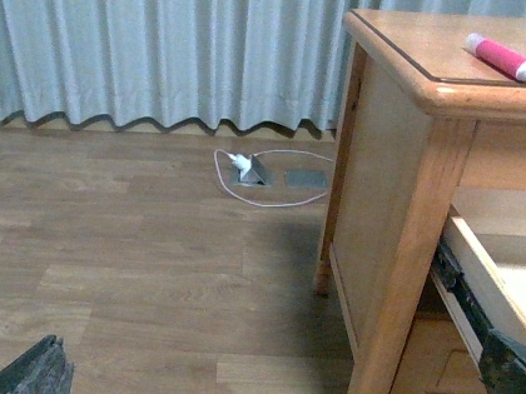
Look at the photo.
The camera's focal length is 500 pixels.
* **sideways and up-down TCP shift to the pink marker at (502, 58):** Right: 23 cm, up: 0 cm.
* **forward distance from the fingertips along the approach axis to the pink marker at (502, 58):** 36 cm.
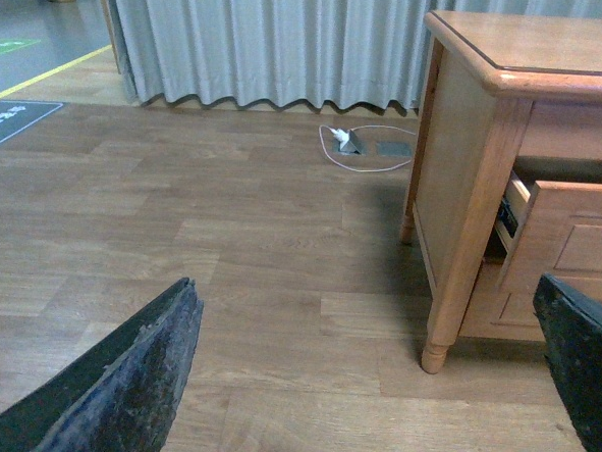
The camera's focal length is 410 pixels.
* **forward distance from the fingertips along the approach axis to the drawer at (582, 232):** 27 cm.
